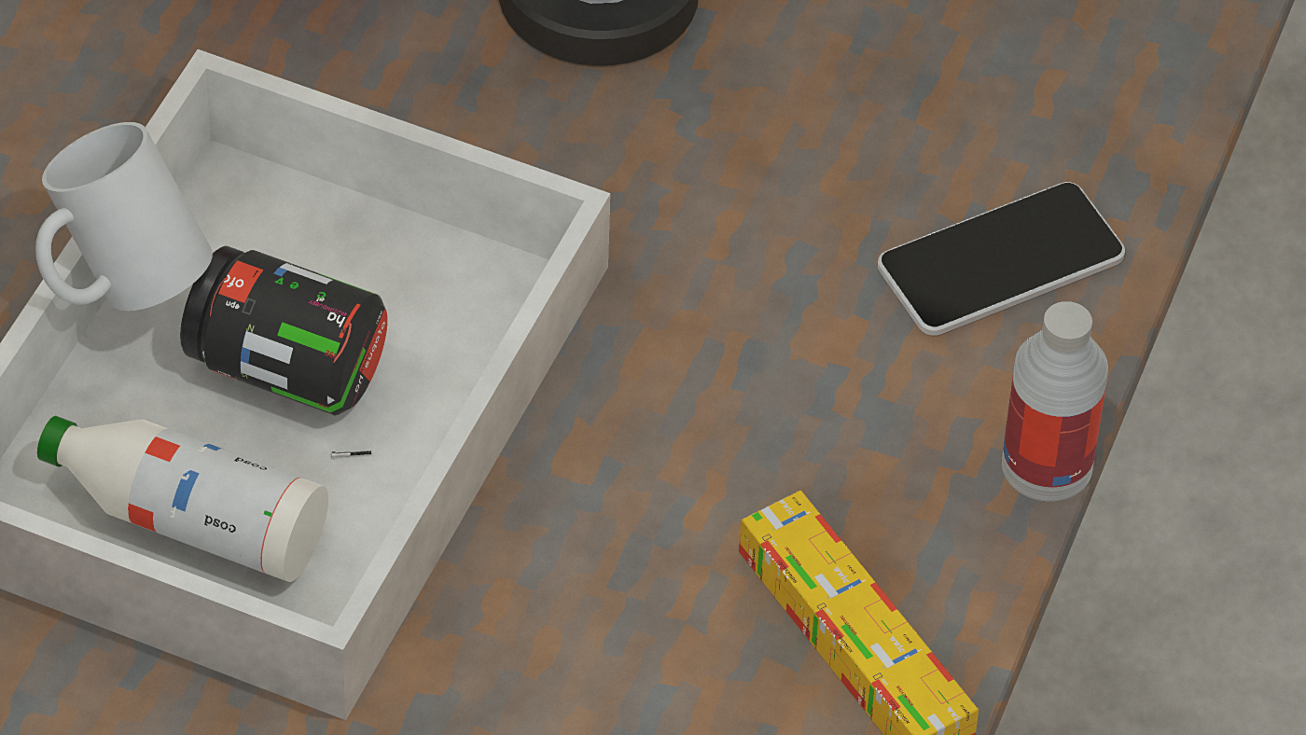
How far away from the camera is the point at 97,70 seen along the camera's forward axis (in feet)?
11.23

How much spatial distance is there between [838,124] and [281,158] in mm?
378

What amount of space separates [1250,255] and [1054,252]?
933mm

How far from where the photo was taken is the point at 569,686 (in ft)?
10.22

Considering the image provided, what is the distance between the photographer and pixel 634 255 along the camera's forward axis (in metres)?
3.33

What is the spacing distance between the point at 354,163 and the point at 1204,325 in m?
1.08

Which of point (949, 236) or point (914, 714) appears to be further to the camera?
point (949, 236)

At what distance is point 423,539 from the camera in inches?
122.98

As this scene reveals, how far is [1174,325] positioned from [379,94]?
1000mm

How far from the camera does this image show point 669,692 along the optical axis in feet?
10.22

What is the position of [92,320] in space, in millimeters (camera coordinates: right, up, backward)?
(-366, 31, -3282)

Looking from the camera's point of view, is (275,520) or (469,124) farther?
(469,124)

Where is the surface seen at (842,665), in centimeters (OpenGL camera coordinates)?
(11.8, -18.5, -310.8)

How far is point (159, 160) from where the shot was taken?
3179 mm

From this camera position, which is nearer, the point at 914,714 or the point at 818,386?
the point at 914,714

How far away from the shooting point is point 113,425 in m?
3.16

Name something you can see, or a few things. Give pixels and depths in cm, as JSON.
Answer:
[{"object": "mug", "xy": [121, 220], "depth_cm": 316.1}, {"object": "jar", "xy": [284, 329], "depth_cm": 318.6}]

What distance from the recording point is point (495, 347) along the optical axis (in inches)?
129.02
